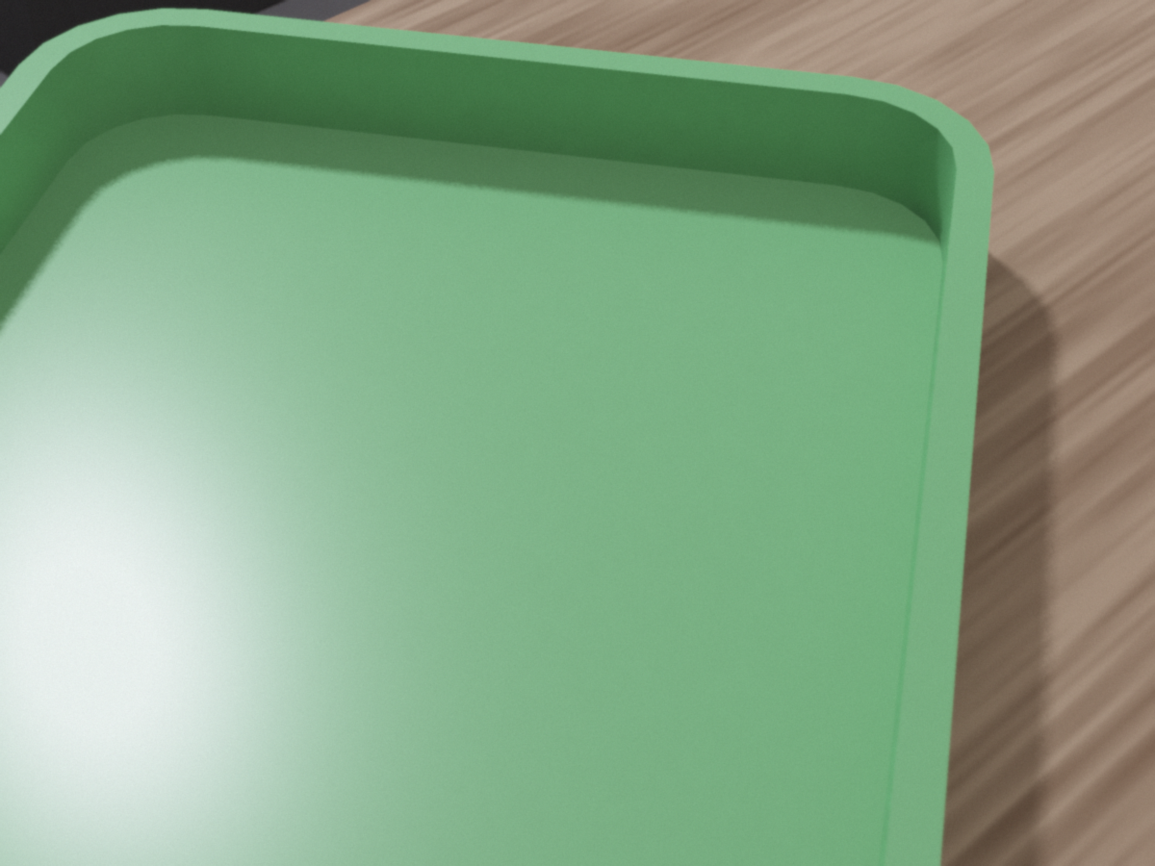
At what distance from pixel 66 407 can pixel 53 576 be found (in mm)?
49

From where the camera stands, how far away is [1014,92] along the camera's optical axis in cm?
50.4

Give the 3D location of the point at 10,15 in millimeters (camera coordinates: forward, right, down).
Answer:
(1979, -555, -408)

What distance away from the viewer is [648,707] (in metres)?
0.344

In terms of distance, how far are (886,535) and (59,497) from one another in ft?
0.513

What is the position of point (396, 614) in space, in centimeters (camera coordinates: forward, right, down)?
(36.1, -3.2, 3.2)

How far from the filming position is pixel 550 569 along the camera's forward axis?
370mm

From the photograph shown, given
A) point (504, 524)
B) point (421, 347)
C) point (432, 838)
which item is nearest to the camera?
point (432, 838)

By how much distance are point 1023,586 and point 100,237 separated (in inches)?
8.50

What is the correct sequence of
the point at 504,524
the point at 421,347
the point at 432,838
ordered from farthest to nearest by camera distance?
the point at 421,347
the point at 504,524
the point at 432,838

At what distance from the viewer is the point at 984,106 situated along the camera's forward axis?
499 millimetres

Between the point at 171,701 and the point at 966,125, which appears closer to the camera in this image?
the point at 171,701

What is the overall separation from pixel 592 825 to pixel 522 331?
13.1 centimetres

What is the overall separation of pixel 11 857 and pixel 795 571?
0.476 feet

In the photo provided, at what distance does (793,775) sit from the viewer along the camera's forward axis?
1.094 ft

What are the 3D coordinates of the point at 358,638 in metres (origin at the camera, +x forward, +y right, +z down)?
(0.357, -0.039, 0.036)

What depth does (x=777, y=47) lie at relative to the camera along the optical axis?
1.706ft

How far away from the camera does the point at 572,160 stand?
47.4 centimetres

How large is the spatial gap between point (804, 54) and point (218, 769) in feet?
0.873

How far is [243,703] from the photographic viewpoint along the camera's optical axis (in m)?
0.345

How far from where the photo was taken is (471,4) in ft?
1.761

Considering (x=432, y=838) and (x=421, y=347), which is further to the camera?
(x=421, y=347)

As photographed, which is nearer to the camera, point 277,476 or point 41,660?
point 41,660
